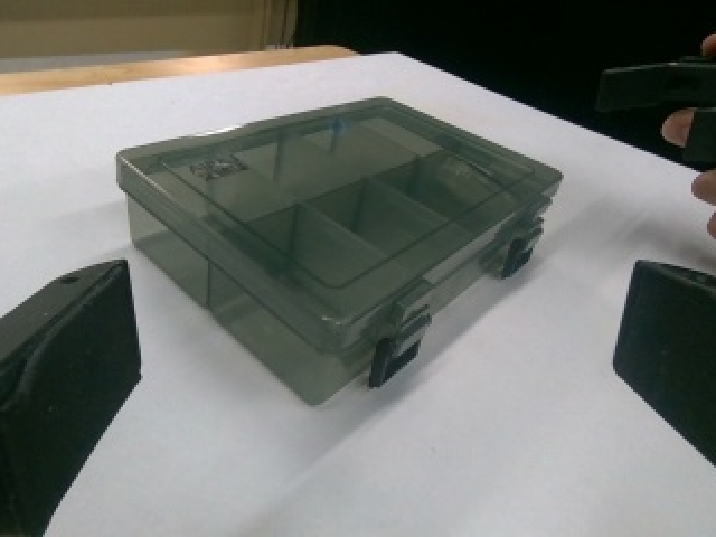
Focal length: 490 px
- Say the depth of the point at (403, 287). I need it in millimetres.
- Around 175 millimetres.
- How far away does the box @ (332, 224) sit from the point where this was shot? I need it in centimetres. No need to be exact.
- Around 20 centimetres.
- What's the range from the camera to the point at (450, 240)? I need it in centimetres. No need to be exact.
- Around 20 centimetres.
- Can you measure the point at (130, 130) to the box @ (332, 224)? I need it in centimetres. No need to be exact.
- Around 20 centimetres.
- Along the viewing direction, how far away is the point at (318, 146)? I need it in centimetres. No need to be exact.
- Around 26 centimetres.
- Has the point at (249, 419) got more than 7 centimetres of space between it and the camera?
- Yes.
